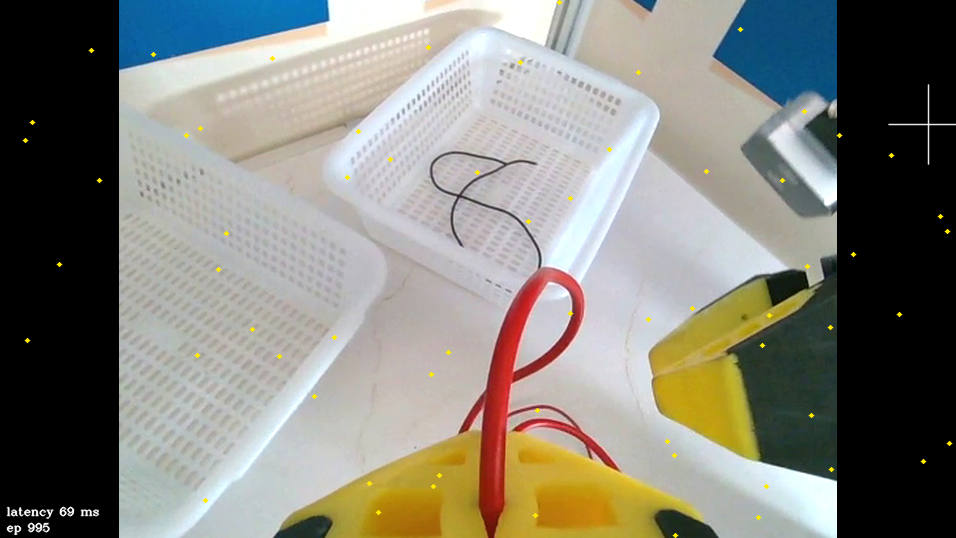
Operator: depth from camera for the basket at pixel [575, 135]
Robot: ~68.6 centimetres
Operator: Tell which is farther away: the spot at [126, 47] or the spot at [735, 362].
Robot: the spot at [126, 47]
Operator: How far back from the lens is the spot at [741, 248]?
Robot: ~65.3 centimetres
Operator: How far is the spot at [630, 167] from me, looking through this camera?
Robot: ~54.7 centimetres
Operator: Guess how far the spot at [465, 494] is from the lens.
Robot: ~7.0 centimetres
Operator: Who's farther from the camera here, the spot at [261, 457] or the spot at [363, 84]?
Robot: the spot at [363, 84]
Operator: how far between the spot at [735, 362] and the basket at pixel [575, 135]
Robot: ~56.9 centimetres
